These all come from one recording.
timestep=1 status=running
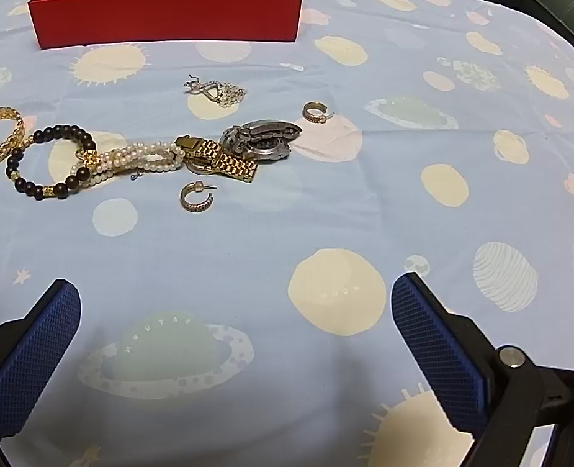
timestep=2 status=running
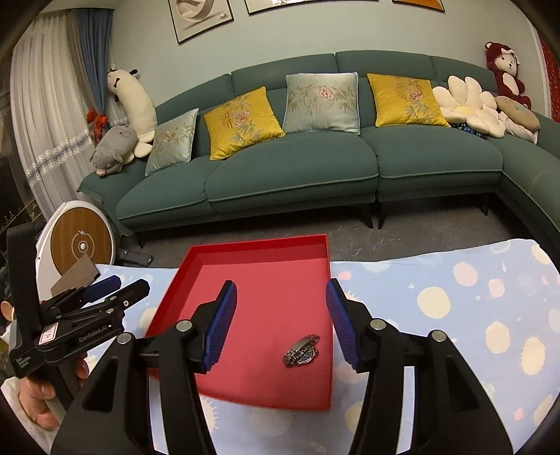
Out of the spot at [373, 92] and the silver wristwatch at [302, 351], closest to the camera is the silver wristwatch at [302, 351].
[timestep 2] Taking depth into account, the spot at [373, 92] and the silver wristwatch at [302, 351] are 1.259 metres apart.
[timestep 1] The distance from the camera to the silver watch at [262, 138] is 0.219 metres.
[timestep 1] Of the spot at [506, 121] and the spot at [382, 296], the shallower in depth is the spot at [382, 296].
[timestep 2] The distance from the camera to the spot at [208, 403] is 0.180 metres.
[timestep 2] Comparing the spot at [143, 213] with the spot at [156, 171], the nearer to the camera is the spot at [143, 213].
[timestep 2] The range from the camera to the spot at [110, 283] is 0.194 metres.
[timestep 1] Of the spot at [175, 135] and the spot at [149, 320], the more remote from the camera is the spot at [175, 135].
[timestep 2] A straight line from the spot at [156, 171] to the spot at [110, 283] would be 1.258 metres long.
